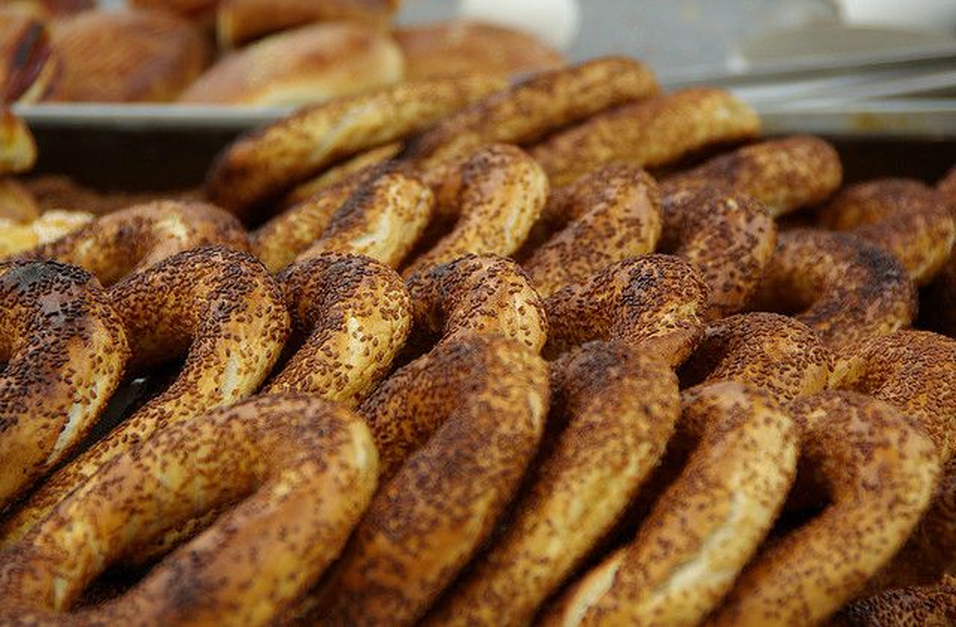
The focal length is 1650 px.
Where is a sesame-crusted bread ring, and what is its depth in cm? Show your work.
Location: (332, 136)
Opposite edges: (206, 187), (502, 79)
Size in the image = √((502 − 206)² + (187 − 79)²) = 315 px
Real size ≈ 12.0 cm
Distance = focal length × real size ÷ size in the image = 1650 × 12.0 ÷ 315 = 62.9 cm
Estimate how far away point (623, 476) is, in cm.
41.6
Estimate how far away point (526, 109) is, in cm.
62.5
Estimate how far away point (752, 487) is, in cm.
41.2
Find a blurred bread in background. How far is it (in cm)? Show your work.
Location: (302, 67)
Opposite edges: (182, 94), (398, 50)
Size in the image = √((398 − 182)² + (94 − 50)²) = 220 px
Real size ≈ 11.9 cm
Distance = focal length × real size ÷ size in the image = 1650 × 11.9 ÷ 220 = 89.2 cm
